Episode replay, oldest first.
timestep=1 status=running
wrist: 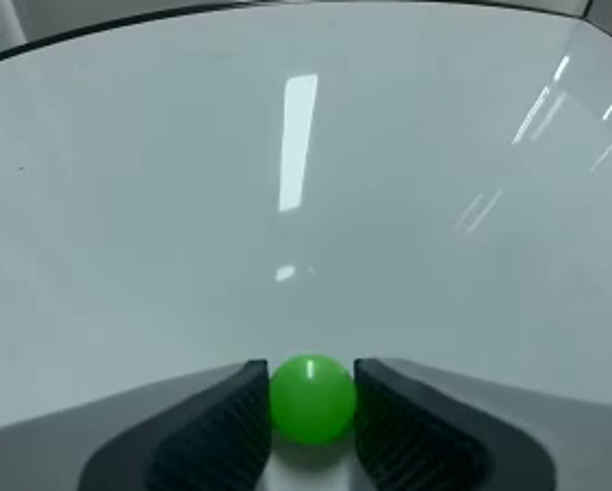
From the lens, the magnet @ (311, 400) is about 106mm away.
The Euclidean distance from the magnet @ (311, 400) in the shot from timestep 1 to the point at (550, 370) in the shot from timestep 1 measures 109mm.
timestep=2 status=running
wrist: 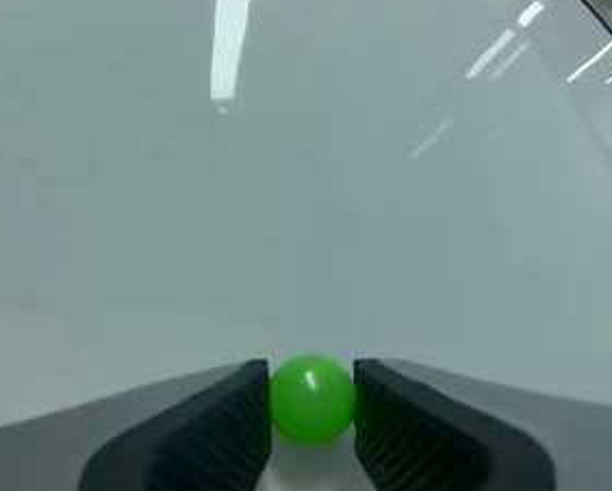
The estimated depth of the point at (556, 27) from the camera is 300mm.
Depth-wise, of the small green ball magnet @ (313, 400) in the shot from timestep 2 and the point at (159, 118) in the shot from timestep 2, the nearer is the small green ball magnet @ (313, 400) in the shot from timestep 2.
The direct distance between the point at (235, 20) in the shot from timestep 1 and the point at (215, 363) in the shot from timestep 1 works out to 348mm.
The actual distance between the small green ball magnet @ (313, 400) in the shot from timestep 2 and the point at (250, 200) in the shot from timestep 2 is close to 85mm.
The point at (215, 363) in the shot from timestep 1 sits 125mm from the camera.
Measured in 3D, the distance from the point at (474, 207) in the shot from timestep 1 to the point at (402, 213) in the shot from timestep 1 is 46mm.
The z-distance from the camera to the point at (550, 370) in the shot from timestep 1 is 126mm.
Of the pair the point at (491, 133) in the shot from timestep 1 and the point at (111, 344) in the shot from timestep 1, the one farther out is the point at (491, 133) in the shot from timestep 1.
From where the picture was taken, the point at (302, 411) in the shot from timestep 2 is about 105mm away.
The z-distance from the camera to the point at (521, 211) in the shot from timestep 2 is 183mm.
